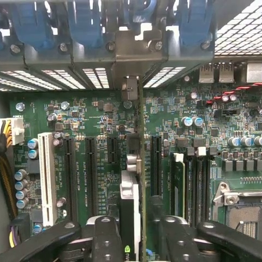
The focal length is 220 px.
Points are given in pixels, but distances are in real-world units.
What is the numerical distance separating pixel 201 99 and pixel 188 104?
0.49 inches

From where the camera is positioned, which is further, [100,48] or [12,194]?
[12,194]

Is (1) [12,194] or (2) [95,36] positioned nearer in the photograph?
(2) [95,36]

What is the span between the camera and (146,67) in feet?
0.349

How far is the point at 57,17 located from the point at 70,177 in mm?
151

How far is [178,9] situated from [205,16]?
1.1cm

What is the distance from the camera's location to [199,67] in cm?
11.2

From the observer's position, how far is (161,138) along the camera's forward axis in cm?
20.7

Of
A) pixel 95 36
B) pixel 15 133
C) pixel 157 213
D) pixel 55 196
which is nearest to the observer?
pixel 95 36

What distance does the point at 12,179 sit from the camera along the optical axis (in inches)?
7.64

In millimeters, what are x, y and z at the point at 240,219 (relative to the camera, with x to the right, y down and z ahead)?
(109, 88, 216)

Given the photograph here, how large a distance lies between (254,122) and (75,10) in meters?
0.198

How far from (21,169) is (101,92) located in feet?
0.345

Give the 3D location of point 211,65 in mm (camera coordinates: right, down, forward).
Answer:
(69, -57, 189)

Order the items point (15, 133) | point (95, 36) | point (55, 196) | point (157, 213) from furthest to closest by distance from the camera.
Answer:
point (55, 196) → point (15, 133) → point (157, 213) → point (95, 36)

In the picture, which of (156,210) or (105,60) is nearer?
(105,60)

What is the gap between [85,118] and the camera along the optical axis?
20.1 centimetres

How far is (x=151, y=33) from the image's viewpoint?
0.298ft

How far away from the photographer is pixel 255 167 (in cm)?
21.0

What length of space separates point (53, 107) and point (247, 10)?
0.535 feet

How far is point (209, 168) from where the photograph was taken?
20.9 cm

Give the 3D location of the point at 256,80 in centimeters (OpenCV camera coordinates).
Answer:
(10.3, -4.2, 18.1)

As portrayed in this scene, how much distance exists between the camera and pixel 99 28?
8.3 cm
